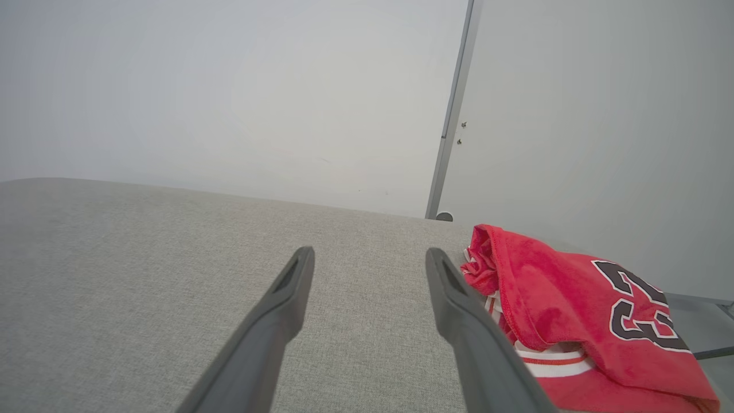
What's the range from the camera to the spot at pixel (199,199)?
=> ~440 mm
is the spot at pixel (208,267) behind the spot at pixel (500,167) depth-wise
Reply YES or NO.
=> NO
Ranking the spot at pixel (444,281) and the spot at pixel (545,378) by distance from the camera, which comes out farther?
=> The spot at pixel (545,378)
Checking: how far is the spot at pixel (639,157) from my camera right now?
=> ~652 mm
